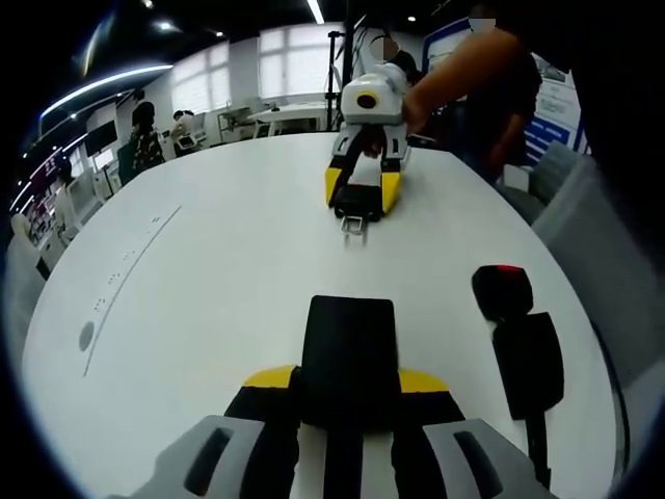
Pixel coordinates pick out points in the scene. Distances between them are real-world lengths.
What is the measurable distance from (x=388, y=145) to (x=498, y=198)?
0.244 meters

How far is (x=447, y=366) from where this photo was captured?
125 millimetres

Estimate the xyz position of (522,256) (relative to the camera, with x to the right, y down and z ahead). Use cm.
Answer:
(21.7, -1.4, 20.6)

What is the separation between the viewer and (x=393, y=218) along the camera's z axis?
242mm

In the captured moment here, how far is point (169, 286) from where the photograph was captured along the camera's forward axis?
0.547ft

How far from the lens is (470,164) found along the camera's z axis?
78.8 centimetres

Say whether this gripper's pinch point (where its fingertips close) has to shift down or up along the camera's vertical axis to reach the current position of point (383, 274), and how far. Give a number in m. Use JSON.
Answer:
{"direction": "up", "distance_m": 0.052}

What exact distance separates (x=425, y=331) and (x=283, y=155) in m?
0.441

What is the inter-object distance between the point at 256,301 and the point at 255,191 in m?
0.202

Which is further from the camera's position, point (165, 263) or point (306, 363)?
point (165, 263)

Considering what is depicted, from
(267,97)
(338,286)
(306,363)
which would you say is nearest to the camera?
(306,363)

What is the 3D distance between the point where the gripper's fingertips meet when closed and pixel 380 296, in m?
0.067

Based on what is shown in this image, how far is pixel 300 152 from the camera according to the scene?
43.4 cm

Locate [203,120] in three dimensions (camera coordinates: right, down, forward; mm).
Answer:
(-2579, -2686, 2713)

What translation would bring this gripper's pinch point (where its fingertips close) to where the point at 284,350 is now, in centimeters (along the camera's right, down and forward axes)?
(-4.3, -0.4, 1.9)

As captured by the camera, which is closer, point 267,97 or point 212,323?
point 212,323

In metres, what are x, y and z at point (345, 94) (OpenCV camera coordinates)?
(0.001, -0.207, 0.203)

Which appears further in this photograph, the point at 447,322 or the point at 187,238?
the point at 187,238

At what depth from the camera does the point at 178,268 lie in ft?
0.601

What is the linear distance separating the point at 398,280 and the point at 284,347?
0.104 m

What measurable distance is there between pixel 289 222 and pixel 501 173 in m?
0.921

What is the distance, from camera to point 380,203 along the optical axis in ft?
0.746

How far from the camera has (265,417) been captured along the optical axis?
61mm

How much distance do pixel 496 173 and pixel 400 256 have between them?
862 mm

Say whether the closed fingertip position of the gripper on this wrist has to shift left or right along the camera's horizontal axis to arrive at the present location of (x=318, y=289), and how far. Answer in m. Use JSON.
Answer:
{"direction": "left", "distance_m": 0.024}

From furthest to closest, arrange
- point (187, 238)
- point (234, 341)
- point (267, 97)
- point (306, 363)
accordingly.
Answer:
1. point (267, 97)
2. point (187, 238)
3. point (234, 341)
4. point (306, 363)

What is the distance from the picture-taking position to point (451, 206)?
0.275 metres
